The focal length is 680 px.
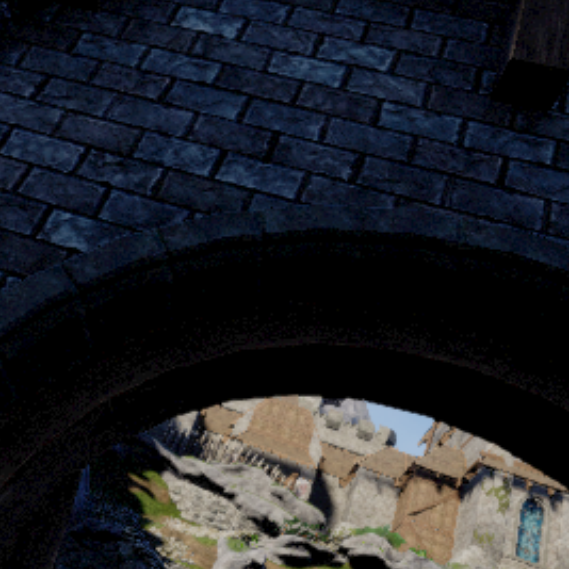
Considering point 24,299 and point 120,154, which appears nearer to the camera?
point 24,299

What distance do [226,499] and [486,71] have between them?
122ft

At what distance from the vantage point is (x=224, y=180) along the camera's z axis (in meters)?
2.89

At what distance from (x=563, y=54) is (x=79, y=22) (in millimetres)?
2159

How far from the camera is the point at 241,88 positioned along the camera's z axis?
10.6 feet

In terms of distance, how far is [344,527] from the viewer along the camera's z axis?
4599 cm

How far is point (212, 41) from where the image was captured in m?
3.43

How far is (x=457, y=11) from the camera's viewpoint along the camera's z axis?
3775 mm

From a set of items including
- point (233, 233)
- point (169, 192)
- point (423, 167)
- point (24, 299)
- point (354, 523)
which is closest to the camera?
point (24, 299)

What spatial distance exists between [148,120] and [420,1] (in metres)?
1.61

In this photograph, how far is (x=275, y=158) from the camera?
300 cm

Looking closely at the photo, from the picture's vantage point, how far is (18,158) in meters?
2.80

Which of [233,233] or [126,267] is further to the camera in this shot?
[233,233]

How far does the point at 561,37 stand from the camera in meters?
3.23

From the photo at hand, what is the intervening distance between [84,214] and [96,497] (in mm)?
27923

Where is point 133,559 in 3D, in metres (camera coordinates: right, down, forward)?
(-5.29, 9.64, 22.61)

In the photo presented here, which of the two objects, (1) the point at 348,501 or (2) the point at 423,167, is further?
(1) the point at 348,501

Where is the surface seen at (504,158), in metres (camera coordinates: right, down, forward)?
(0.86, -0.50, 3.17)

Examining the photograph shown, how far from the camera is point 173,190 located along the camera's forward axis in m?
2.81

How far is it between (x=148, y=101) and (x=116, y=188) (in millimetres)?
555

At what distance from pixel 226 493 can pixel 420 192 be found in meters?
37.2

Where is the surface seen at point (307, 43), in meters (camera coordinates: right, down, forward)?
(0.07, -1.14, 3.50)

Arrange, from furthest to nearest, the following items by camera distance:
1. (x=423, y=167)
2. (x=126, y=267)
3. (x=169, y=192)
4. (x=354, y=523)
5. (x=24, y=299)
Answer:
1. (x=354, y=523)
2. (x=423, y=167)
3. (x=169, y=192)
4. (x=126, y=267)
5. (x=24, y=299)
